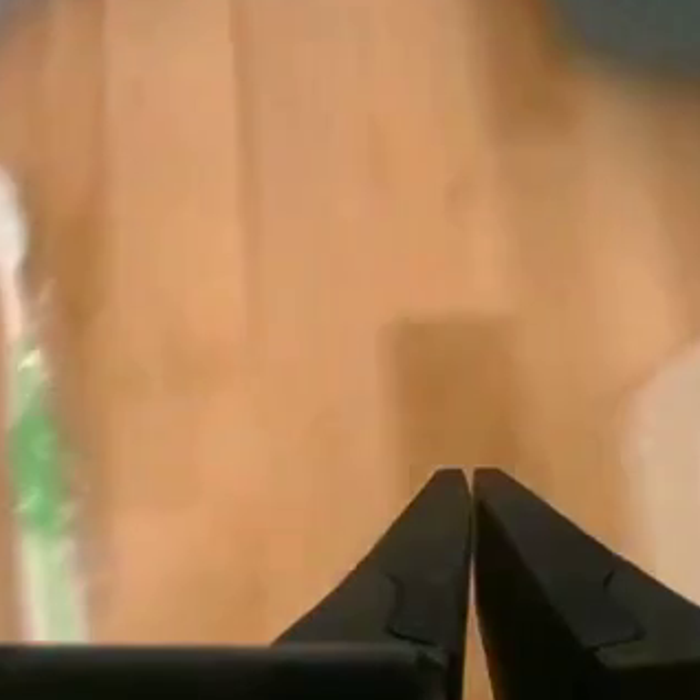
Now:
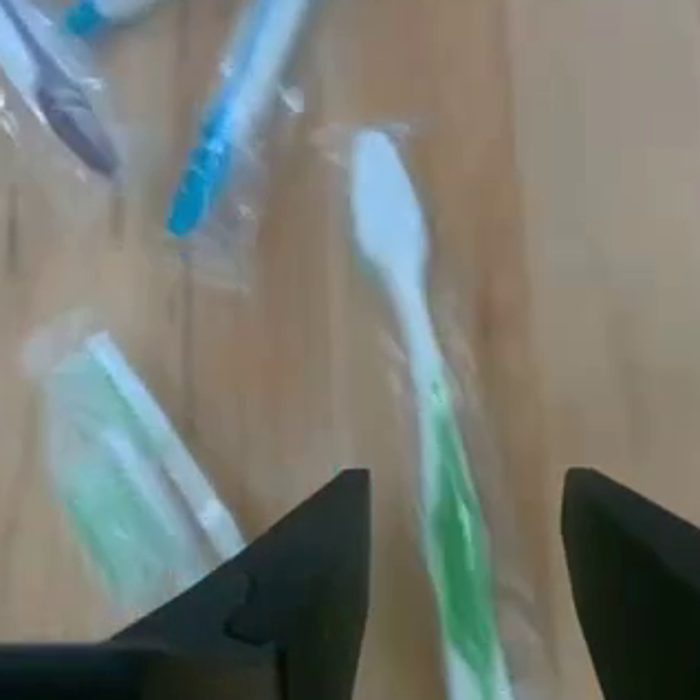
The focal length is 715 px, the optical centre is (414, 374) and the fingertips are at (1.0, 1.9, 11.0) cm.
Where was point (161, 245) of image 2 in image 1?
out of view
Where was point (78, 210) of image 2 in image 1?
out of view
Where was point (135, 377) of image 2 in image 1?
out of view
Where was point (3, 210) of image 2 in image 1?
out of view
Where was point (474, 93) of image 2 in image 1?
[73, 147]
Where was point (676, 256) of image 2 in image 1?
[207, 274]
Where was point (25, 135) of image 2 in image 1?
out of view
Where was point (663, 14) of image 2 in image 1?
[211, 112]
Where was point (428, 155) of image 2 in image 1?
[39, 183]
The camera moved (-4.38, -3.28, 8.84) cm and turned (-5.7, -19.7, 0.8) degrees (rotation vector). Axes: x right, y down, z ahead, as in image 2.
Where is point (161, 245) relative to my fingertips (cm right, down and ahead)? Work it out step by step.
Same point in image 1: out of view, so can't triangulate
Depth ≈ 16.7 cm
Right of the camera = (x - centre x) * depth / focal length = (161 - 414) * 16.7 / 715 = -5.9 cm
Down from the camera = (y - centre y) * depth / focal length = (245 - 374) * 16.7 / 715 = -3.0 cm
Offset = (right, down, depth) - fingertips = (-5.9, -3.0, 16.7) - (1.0, 1.9, 11.0) = (-6.9, -4.9, 5.7) cm
If I closed now, would that point be between the fingertips? no
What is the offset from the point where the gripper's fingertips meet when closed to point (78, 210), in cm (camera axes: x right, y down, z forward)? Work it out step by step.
Same point in image 1: out of view, so can't triangulate
Depth ≈ 17.0 cm
Right of the camera = (x - centre x) * depth / focal length = (78 - 414) * 17.0 / 715 = -8.0 cm
Down from the camera = (y - centre y) * depth / focal length = (210 - 374) * 17.0 / 715 = -3.9 cm
Offset = (right, down, depth) - fingertips = (-8.0, -3.9, 17.0) - (1.0, 1.9, 11.0) = (-9.0, -5.8, 6.0) cm
If I closed now, would that point be between the fingertips? no
